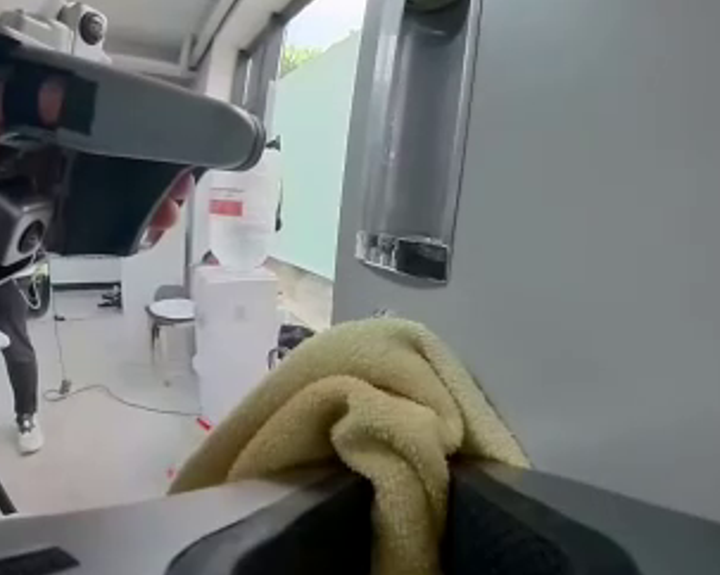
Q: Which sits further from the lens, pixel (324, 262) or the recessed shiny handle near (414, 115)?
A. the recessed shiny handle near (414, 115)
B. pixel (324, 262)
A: B
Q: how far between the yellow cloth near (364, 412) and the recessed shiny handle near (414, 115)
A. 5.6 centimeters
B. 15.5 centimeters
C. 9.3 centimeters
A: C
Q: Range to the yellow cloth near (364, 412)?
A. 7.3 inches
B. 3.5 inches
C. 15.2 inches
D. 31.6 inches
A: B
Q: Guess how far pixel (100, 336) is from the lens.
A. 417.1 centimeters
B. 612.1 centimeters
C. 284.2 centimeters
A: C
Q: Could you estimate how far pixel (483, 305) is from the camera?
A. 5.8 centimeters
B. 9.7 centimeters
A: B
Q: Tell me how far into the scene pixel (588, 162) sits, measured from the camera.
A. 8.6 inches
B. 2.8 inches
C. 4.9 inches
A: B
